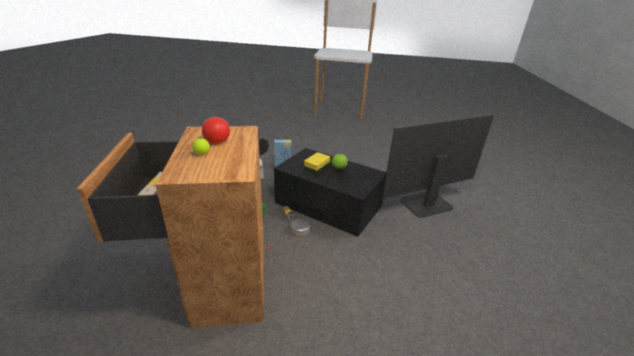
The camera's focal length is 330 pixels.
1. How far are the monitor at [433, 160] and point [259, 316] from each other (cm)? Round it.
I'd say 100 centimeters.
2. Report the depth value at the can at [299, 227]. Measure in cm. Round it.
The depth is 138 centimeters.
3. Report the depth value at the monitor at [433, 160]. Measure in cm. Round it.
About 149 centimeters from the camera.
